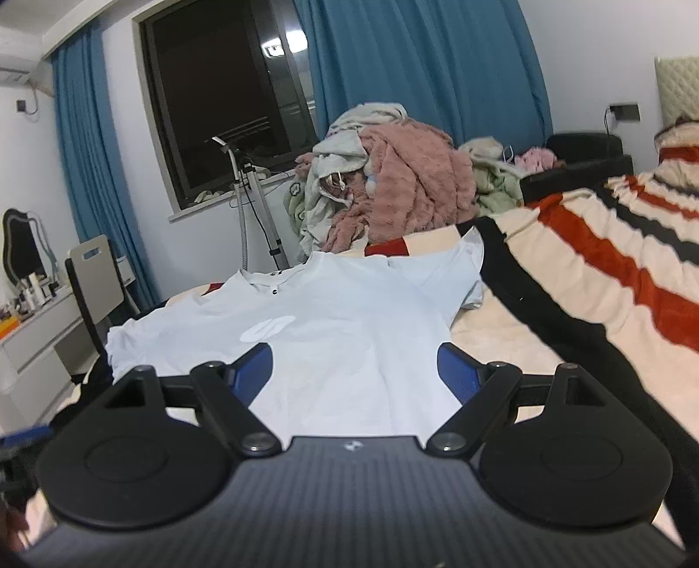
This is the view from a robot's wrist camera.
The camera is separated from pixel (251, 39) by 1.51 m.
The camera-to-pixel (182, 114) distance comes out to 1.61 m.
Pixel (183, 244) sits 1.77 m from the camera.
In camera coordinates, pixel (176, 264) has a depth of 1.80 m.
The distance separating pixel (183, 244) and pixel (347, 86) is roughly 1.31 m.
